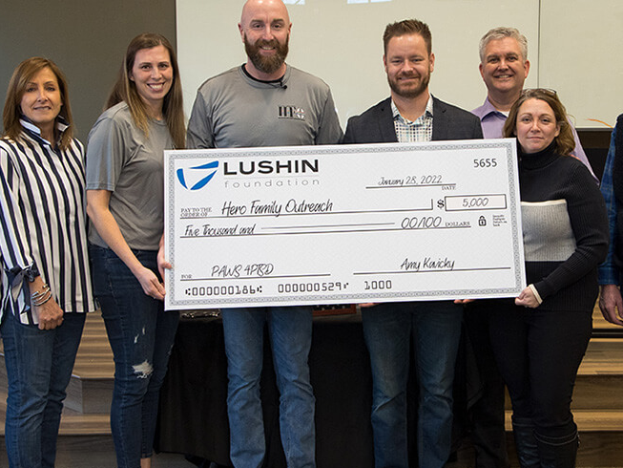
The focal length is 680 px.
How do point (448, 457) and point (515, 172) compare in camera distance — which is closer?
point (515, 172)

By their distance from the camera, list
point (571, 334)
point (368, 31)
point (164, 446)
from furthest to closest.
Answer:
point (368, 31) > point (164, 446) > point (571, 334)

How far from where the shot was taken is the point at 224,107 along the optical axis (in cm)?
232

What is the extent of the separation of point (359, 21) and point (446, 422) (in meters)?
3.09

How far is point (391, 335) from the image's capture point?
7.78 ft

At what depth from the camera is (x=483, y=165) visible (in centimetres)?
228

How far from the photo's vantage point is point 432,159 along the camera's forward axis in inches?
90.5

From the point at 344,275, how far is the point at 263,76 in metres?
0.73

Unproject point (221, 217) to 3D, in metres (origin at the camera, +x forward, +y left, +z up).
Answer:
(2.29, 0.30, 0.06)

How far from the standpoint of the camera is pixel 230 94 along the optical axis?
2.32 metres

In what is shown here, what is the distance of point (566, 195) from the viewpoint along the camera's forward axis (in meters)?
2.20

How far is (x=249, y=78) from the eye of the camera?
2.33m

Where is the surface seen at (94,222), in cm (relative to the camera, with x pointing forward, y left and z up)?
(219, 69, 4)

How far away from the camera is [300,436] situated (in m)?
2.36

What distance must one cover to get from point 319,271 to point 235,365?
44cm

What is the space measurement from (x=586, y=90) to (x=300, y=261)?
3362 mm

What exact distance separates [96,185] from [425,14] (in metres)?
3.20

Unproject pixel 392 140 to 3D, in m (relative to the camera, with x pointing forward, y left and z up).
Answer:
(2.35, -0.28, 0.32)

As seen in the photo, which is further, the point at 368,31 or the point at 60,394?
the point at 368,31

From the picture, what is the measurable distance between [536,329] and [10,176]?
175cm

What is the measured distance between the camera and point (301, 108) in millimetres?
2337

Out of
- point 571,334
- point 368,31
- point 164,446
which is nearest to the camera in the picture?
point 571,334
